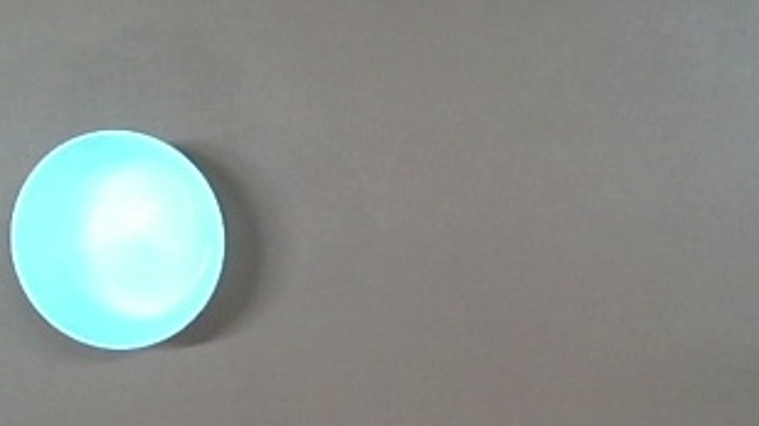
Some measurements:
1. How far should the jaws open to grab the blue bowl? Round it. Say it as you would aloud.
twelve centimetres
